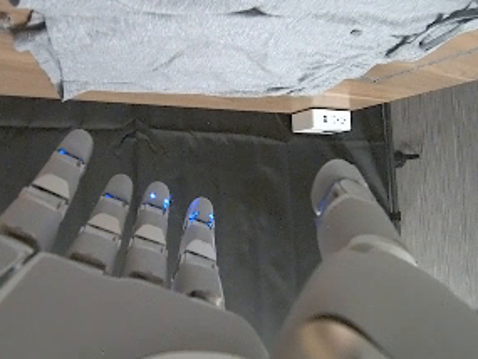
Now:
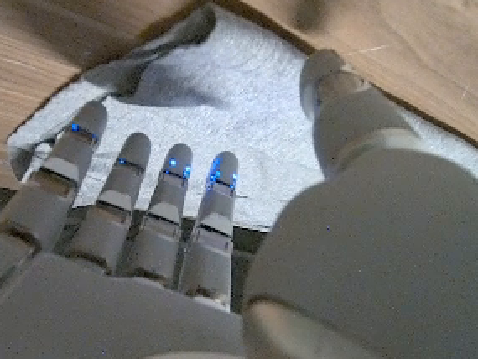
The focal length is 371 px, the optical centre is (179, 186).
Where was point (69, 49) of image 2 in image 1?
out of view
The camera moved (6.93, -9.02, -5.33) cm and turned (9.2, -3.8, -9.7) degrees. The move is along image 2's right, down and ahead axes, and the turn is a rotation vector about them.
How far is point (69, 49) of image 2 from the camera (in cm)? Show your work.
In image 1: out of view, so can't triangulate
Depth ≈ 17.5 cm
